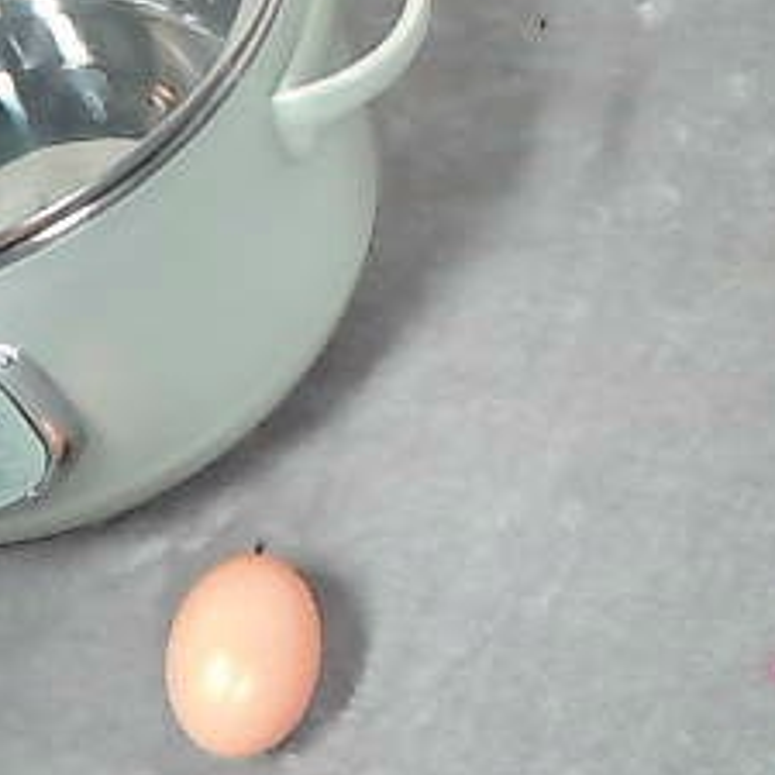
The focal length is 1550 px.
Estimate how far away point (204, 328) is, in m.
0.425
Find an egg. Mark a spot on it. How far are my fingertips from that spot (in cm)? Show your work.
Where the fingertips would meet: at (298, 749), depth ≈ 13.4 cm
Egg: at (246, 645), depth ≈ 41.7 cm
Forward = object depth - fingertip depth = 41.7 - 13.4 = 28.3 cm
Right of the fingertips ≈ -1.4 cm
Down from the fingertips ≈ 2.7 cm
Total distance = √(forward² + right² + down²) = √(28.3² + (-1.4)² + 2.7²) = 28.5 cm
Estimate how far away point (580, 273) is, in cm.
50.3
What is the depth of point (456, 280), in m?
0.514
